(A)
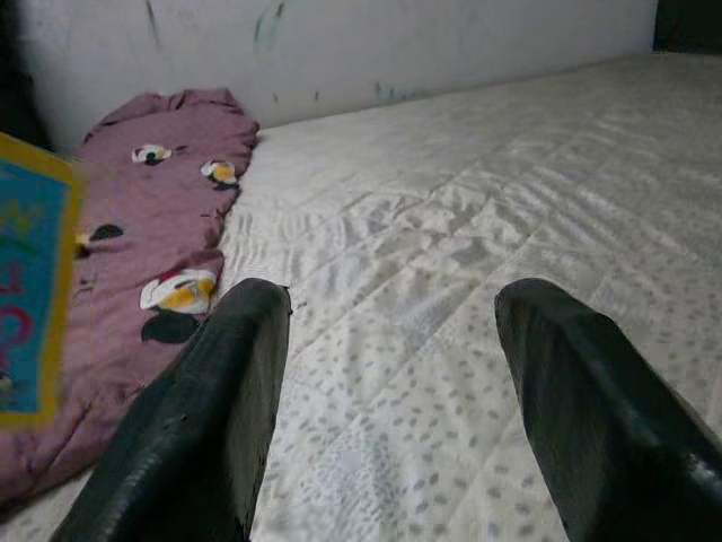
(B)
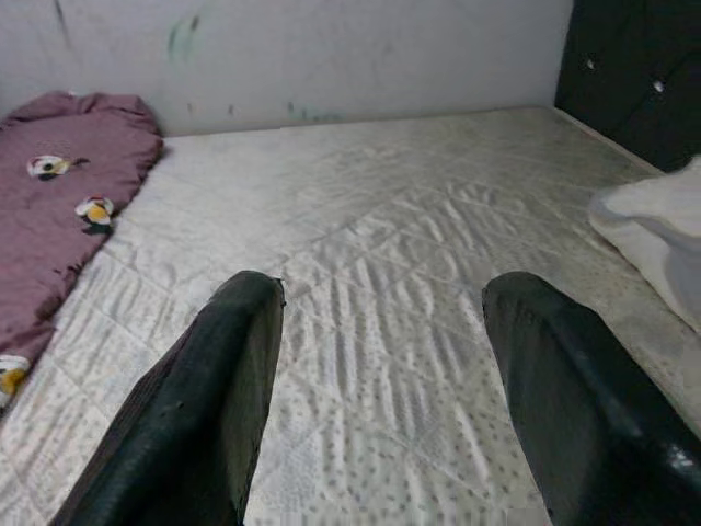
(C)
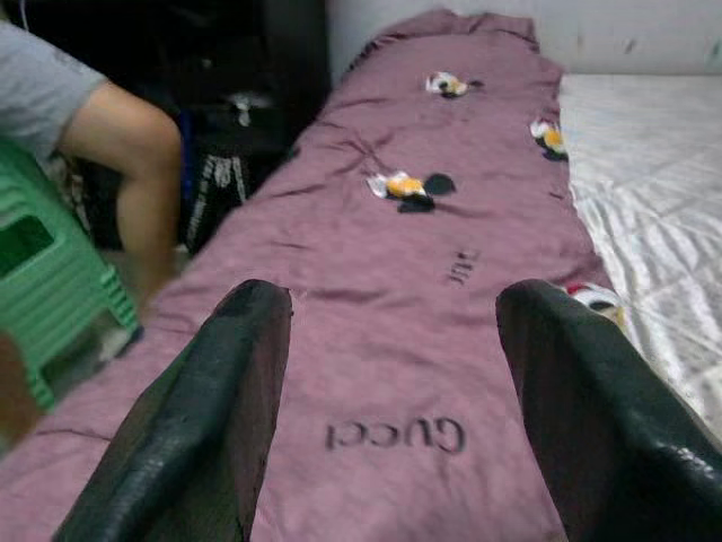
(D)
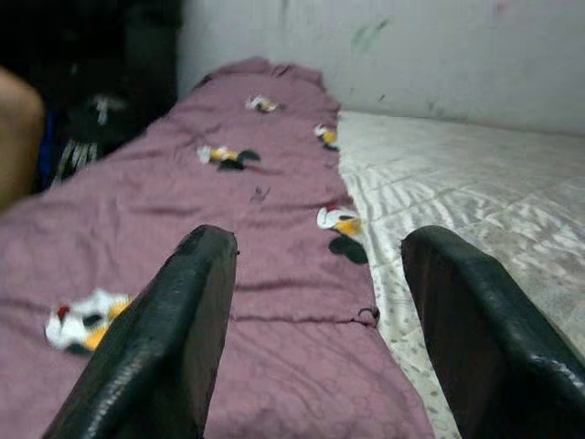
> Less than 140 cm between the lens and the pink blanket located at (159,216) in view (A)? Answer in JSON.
{"estimate": true}
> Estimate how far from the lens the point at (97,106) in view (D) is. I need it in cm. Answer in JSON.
{"estimate_cm": 112.4}
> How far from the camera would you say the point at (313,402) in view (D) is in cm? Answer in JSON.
{"estimate_cm": 26.0}
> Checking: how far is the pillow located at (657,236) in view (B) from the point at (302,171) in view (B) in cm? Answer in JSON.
{"estimate_cm": 74.5}
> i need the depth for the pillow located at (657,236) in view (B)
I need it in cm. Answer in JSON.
{"estimate_cm": 65.9}
